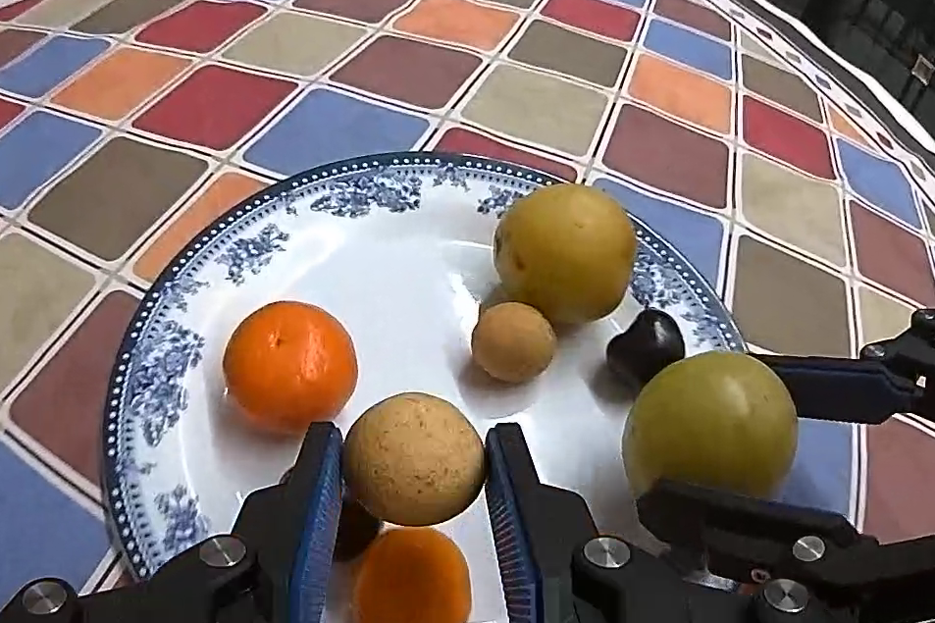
Splitting the image down the middle, would the right piece hold more or less of the large orange at <291, 371> than the left piece?
less
Which half of the picture would contain the large orange at <291, 371>, left or right, after a flip that keeps the top and bottom edges where they are?
right
Relative to the small tan round fruit at <411, 454>, does the large orange at <291, 371> belong to the background or the foreground of the shot?
the background
